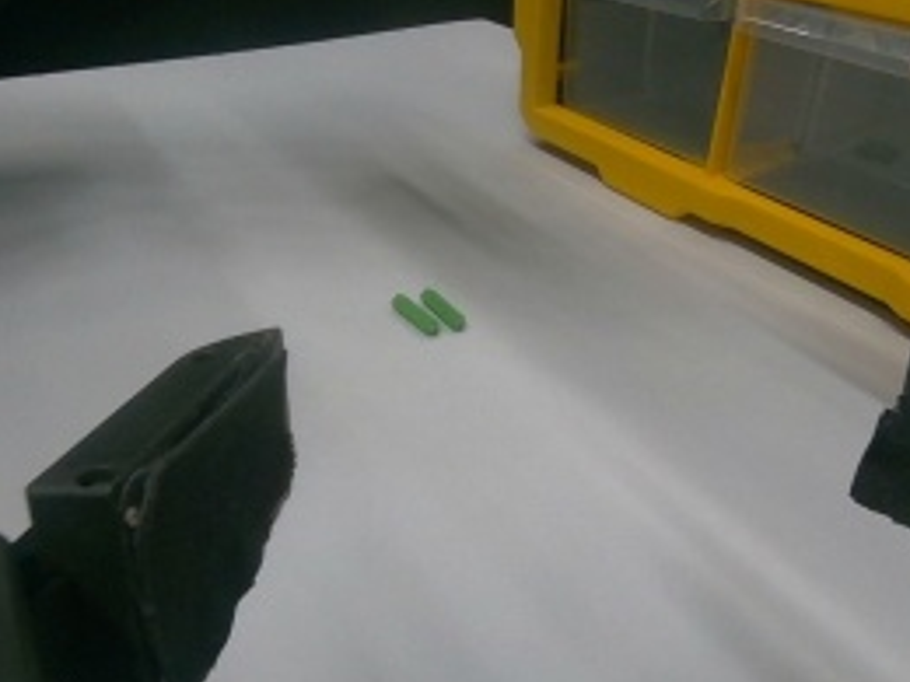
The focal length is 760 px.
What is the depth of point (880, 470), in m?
0.098
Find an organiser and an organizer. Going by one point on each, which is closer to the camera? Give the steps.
Organiser: pixel (866, 148), depth ~ 29.5 cm
Organizer: pixel (719, 78), depth ~ 33.8 cm
Compare the depths: 29.5 < 33.8
Answer: organiser
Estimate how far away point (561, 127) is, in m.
0.417
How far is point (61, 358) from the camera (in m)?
0.272
